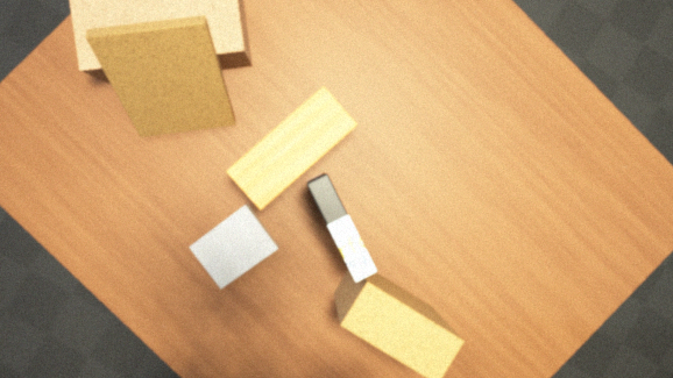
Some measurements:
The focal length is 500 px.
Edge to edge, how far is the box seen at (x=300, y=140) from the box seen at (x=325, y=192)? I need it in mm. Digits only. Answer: 7
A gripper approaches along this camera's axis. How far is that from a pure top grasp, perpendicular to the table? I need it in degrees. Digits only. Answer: 4
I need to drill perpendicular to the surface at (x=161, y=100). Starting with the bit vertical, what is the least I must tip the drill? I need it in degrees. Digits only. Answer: 54
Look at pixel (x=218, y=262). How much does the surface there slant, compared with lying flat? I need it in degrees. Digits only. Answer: 16
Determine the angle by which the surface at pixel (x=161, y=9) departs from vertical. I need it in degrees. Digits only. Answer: 90
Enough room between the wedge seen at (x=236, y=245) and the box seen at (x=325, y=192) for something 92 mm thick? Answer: nope
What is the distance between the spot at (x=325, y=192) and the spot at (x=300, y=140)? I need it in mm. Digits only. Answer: 58
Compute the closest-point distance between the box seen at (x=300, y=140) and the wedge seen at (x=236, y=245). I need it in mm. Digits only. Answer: 10
